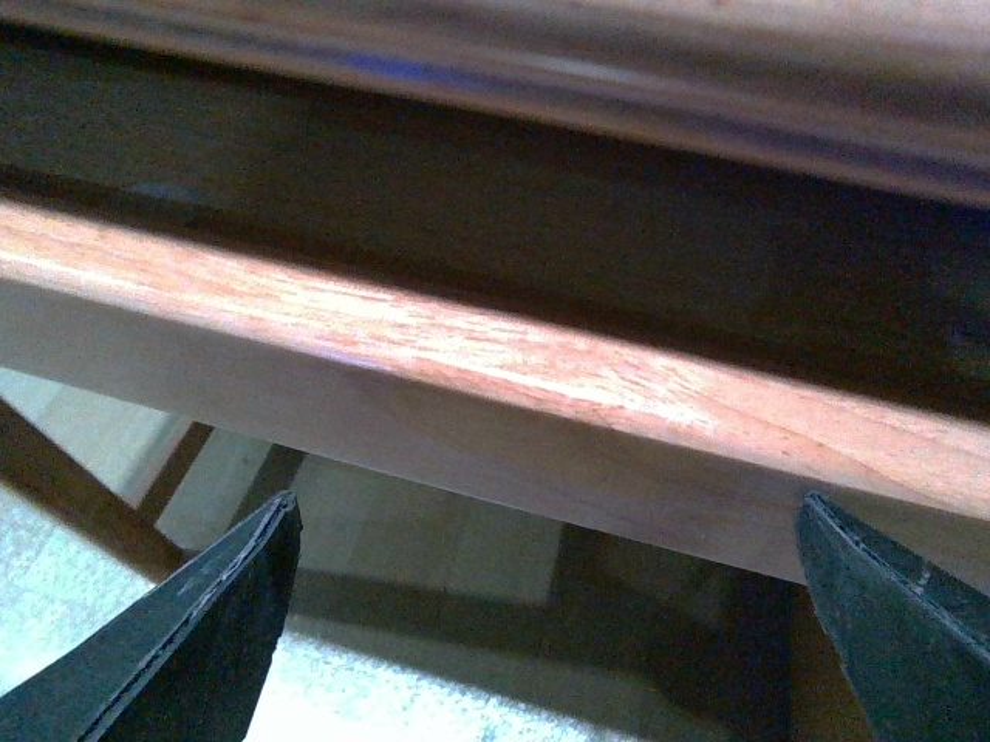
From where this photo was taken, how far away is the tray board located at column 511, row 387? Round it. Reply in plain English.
About 10 cm from the camera.
